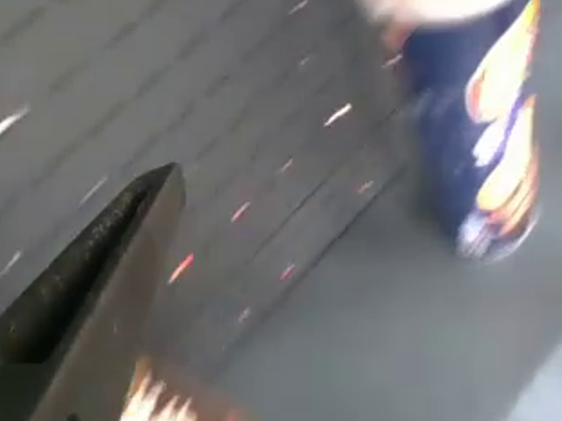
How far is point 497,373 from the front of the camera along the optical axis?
1.056 feet

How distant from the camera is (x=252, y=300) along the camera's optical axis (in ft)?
1.21

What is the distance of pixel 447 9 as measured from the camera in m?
0.21

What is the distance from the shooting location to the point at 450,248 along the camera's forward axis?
14.87 inches

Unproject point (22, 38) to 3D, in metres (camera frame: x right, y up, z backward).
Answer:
(-0.084, 0.056, -0.210)

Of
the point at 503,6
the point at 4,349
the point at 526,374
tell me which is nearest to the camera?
the point at 4,349

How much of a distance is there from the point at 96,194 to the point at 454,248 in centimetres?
22.4

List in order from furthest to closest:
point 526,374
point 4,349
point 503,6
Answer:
1. point 526,374
2. point 503,6
3. point 4,349

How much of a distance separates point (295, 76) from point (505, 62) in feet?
0.38

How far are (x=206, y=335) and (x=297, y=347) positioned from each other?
57 millimetres

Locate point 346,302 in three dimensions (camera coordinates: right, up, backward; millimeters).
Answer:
(42, -59, -376)

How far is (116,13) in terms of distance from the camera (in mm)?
229

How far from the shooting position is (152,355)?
33.4 cm

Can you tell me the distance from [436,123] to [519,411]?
6.64 inches

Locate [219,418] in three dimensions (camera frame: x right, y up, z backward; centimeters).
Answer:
(-3.4, -12.1, -34.9)

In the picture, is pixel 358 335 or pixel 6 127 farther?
pixel 358 335

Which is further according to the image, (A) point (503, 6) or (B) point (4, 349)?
(A) point (503, 6)

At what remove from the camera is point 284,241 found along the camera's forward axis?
36.5cm

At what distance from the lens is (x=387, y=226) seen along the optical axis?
400 mm

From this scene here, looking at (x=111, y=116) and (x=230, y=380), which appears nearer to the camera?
(x=111, y=116)

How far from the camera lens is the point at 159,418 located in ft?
0.92

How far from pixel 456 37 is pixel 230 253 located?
0.576 feet

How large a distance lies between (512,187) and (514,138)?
40mm
